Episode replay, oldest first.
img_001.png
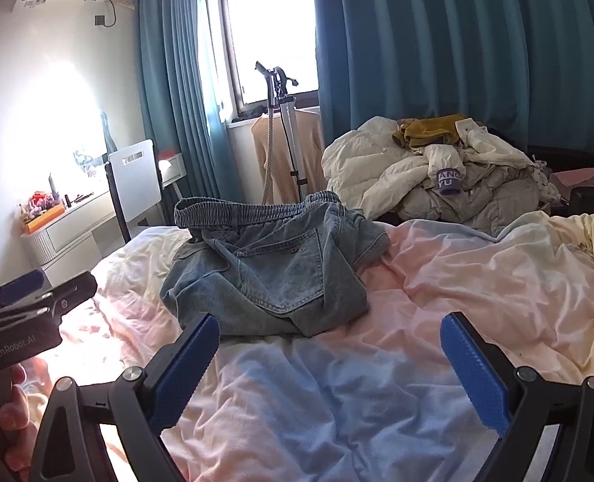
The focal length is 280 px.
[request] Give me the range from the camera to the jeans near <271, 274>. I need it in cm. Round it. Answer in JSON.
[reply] {"answer_cm": 44}
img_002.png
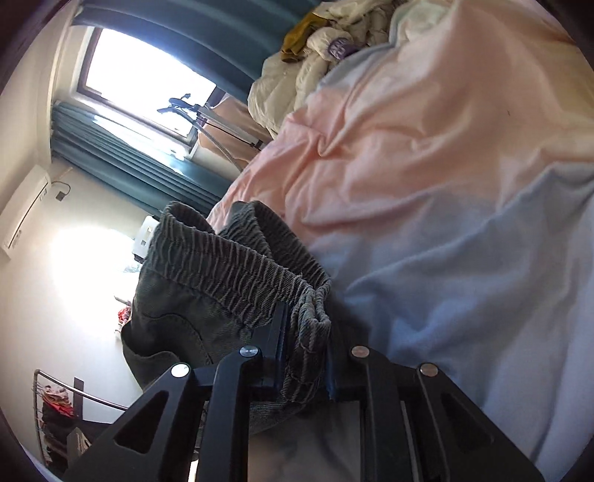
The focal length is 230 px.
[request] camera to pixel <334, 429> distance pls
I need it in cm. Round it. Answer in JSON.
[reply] {"answer_cm": 11}
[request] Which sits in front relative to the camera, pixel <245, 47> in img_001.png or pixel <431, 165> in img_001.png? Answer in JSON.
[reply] {"answer": "pixel <431, 165> in img_001.png"}
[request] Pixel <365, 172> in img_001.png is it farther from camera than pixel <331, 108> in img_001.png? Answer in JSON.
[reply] {"answer": false}
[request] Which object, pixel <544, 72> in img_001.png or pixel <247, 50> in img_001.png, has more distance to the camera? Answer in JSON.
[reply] {"answer": "pixel <247, 50> in img_001.png"}
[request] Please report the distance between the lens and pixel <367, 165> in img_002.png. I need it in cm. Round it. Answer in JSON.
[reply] {"answer_cm": 17}
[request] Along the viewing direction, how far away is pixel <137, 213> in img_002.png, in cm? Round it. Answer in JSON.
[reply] {"answer_cm": 166}
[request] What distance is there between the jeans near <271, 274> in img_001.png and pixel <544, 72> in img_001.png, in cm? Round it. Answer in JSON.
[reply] {"answer_cm": 155}
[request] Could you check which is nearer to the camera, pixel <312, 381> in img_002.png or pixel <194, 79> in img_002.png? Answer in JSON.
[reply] {"answer": "pixel <312, 381> in img_002.png"}
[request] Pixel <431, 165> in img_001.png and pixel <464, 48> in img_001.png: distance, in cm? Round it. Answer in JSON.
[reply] {"answer_cm": 75}
